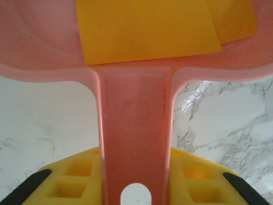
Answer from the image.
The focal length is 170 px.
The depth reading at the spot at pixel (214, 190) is 6 cm.
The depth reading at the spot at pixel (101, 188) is 7 cm.
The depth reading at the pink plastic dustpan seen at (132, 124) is 6 cm.
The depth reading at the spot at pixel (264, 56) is 6 cm.
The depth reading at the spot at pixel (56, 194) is 6 cm.
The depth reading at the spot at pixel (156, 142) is 6 cm.
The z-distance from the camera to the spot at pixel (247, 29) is 8 cm.
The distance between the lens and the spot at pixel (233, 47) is 8 cm.
